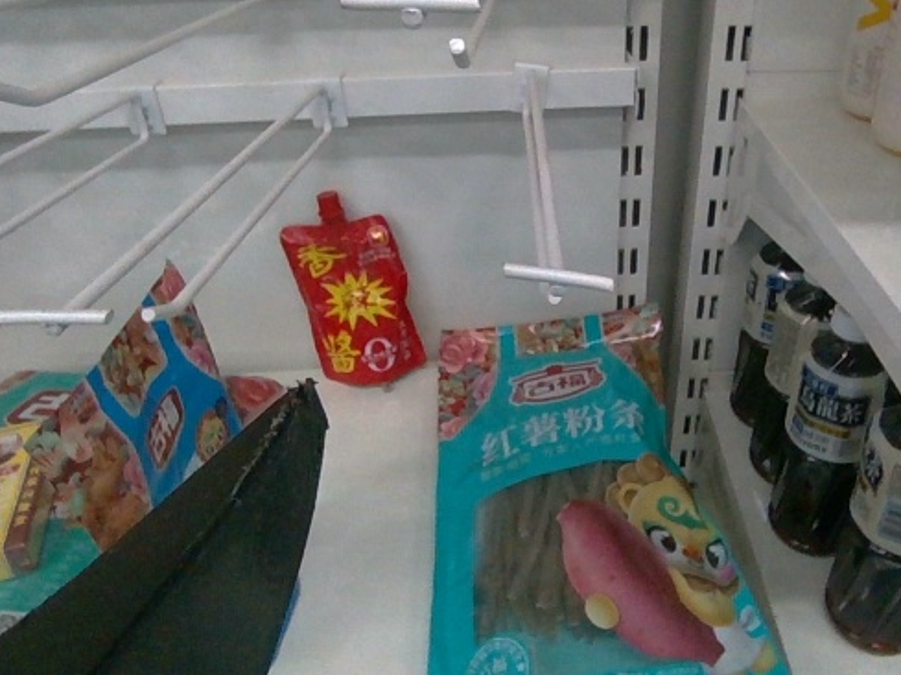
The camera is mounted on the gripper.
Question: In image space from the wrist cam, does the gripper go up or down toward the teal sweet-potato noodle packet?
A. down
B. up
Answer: A

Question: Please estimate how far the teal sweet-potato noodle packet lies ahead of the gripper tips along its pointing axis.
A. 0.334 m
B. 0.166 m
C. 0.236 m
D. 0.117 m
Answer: C

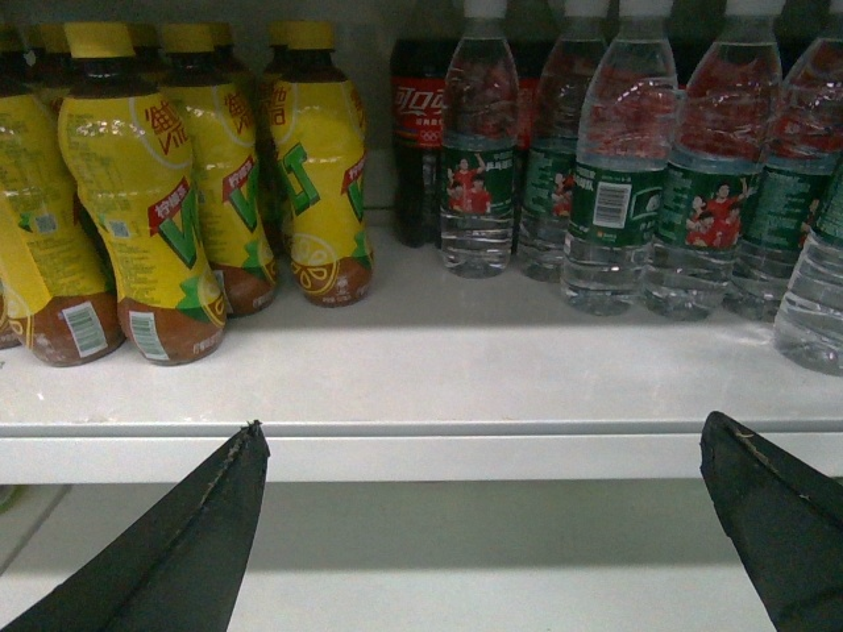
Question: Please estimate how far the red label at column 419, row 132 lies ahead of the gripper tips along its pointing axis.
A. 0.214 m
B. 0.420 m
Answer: B

